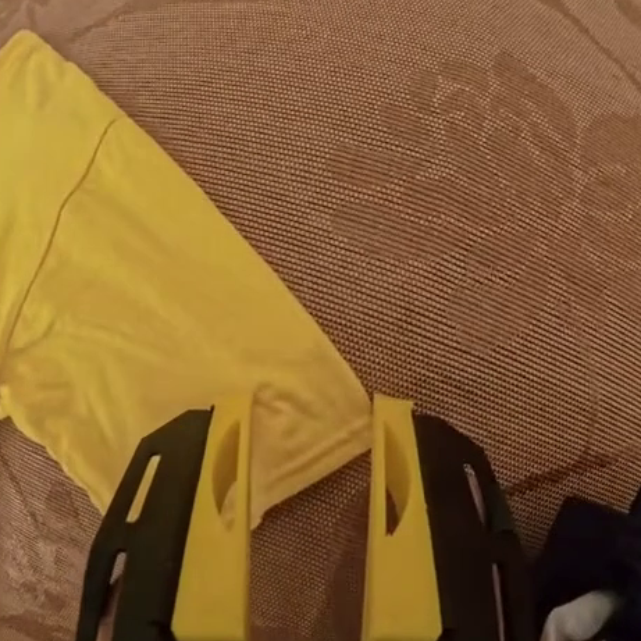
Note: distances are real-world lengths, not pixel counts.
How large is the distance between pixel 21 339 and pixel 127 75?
0.138 metres

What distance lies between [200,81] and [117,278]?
0.097 m

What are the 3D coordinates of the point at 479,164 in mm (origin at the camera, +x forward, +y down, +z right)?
(153, -66, 65)

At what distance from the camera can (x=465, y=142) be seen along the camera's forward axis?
0.502 ft

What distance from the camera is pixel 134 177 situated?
157mm

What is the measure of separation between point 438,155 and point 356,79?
0.048 metres

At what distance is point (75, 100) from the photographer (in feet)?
0.526

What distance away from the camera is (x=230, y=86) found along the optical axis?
16.0 cm

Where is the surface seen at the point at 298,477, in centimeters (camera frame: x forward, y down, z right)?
(14.6, 6.1, -0.9)

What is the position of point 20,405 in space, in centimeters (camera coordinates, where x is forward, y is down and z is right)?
(15.4, 3.4, -14.6)

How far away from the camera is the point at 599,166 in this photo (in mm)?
150

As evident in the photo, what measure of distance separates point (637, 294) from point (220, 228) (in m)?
0.182

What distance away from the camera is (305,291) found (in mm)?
153

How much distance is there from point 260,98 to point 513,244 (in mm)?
120

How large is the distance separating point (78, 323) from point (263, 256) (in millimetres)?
87

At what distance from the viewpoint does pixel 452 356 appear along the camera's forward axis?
0.487ft

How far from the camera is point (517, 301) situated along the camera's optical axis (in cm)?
14.9

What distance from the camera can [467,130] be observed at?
0.153 meters
